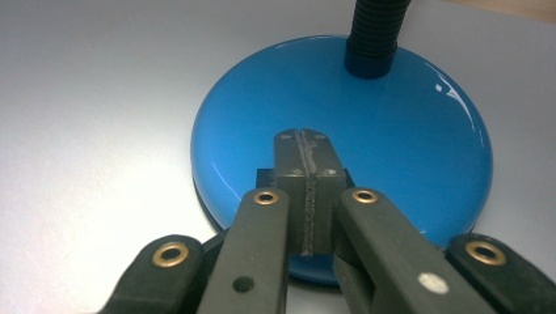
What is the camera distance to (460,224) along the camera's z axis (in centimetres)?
10.7

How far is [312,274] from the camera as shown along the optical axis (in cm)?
10.2

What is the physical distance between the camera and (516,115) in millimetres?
159

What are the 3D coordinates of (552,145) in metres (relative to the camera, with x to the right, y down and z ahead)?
(0.144, -0.006, 0.147)

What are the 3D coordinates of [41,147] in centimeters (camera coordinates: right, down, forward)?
(-13.1, -0.6, 15.7)

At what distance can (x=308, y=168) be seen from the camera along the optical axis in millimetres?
83

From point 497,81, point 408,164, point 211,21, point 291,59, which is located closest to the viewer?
point 408,164

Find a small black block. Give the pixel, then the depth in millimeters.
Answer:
[264, 178], 96 millimeters

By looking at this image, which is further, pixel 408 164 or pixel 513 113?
pixel 513 113

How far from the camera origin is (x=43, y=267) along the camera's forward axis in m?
0.120

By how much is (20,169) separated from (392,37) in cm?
20.0

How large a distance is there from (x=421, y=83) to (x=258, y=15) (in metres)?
0.141

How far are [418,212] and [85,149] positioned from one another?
16.7 cm

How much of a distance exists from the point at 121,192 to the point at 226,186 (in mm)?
62

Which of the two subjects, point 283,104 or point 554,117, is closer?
point 283,104

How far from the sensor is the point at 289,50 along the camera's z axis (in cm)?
15.6

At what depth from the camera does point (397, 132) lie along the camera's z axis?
12.4 cm

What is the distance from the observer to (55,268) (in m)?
0.119
